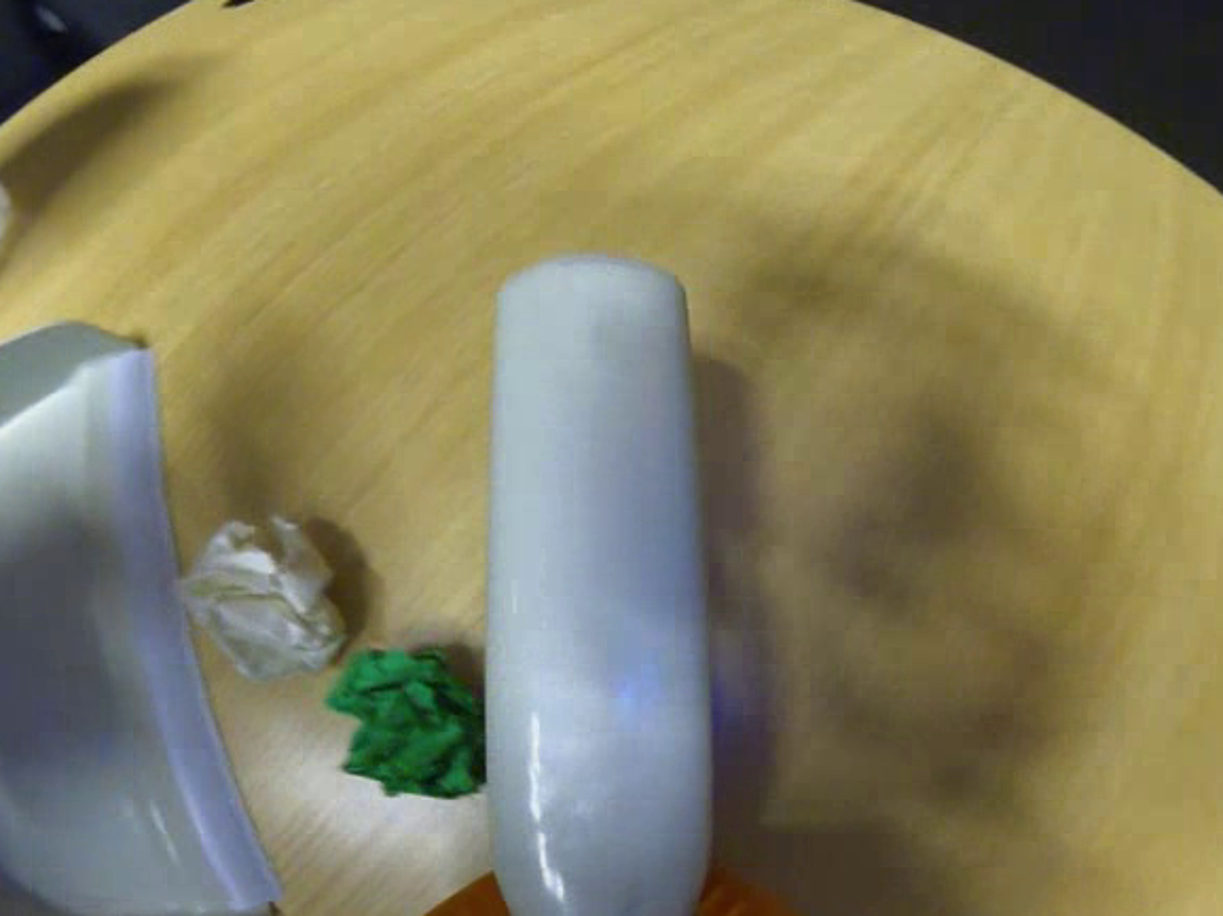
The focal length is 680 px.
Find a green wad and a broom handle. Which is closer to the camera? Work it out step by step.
Green wad: pixel (411, 722), depth ≈ 14.2 cm
Broom handle: pixel (595, 589), depth ≈ 10.0 cm
Compare the depths: 10.0 < 14.2
Closer to the camera: broom handle
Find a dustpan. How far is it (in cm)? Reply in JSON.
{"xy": [3, 652], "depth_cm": 17.2}
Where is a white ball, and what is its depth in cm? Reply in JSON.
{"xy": [265, 595], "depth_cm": 15.4}
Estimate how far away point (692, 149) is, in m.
0.177
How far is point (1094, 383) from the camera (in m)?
0.154
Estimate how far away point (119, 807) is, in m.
0.164
